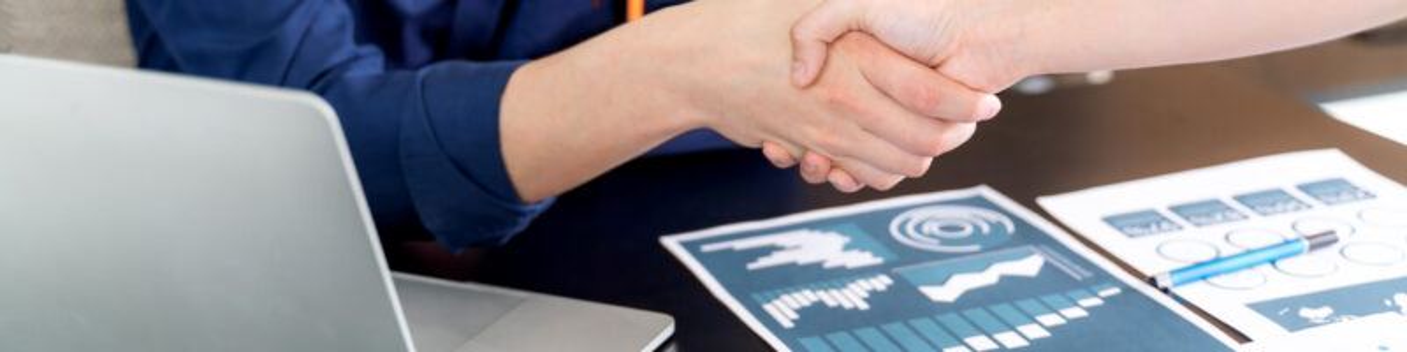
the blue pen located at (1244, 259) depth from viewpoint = 1.4 metres
